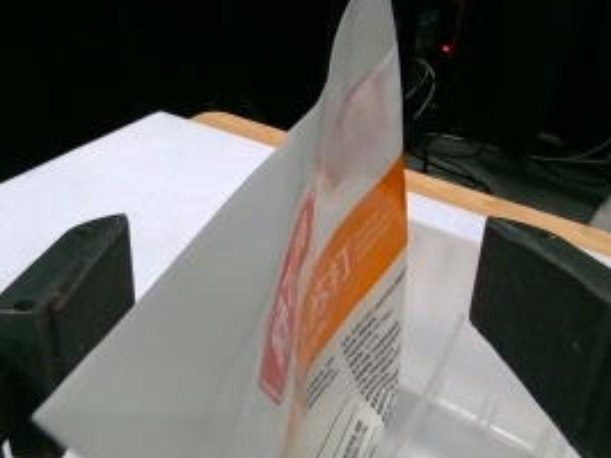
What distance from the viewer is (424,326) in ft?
0.763

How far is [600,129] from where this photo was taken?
5.758ft

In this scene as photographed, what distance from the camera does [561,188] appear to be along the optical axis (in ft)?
5.545

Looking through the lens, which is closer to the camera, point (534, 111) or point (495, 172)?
point (534, 111)

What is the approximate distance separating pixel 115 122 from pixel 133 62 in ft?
0.466

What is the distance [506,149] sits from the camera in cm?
159.8

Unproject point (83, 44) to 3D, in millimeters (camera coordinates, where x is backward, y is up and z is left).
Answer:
(-975, 377, 453)

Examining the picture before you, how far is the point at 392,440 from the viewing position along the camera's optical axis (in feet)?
0.756

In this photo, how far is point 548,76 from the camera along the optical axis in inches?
54.39

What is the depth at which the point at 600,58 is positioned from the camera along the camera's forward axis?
5.455 ft

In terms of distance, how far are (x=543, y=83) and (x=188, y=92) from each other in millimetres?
959

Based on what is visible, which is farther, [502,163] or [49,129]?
[502,163]

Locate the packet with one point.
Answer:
(326, 298)

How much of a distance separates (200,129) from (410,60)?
4.637 ft

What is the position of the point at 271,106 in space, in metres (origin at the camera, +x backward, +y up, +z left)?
(-1.528, 0.377, 0.108)

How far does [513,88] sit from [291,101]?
66.8 centimetres

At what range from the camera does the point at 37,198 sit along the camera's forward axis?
39.1 centimetres

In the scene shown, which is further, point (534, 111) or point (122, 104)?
point (534, 111)
